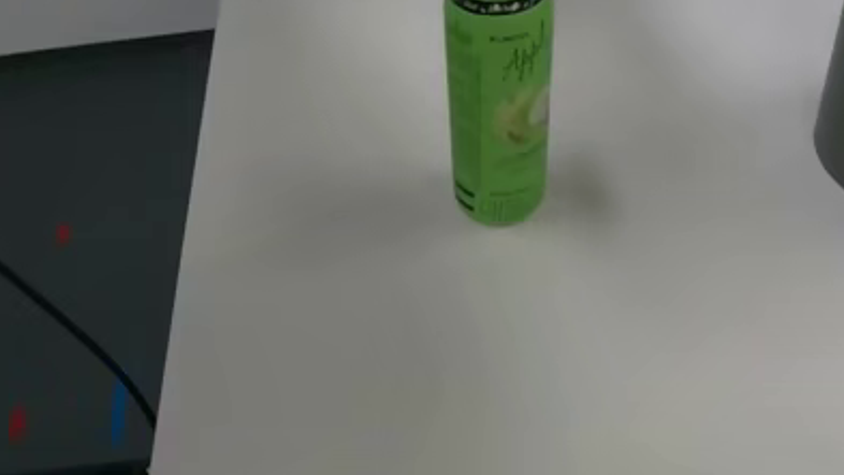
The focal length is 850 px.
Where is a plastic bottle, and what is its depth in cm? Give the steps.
Location: (499, 69)
Endpoints: (445, 61), (553, 61)
Size in the image = 553 - 445 = 108 px
Actual size ~ 6.0 cm
Depth = focal length * actual size / size in the image = 850 * 6.0 / 108 = 47.2 cm
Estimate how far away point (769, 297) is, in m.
0.52
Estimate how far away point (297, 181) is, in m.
0.58
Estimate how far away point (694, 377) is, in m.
0.48
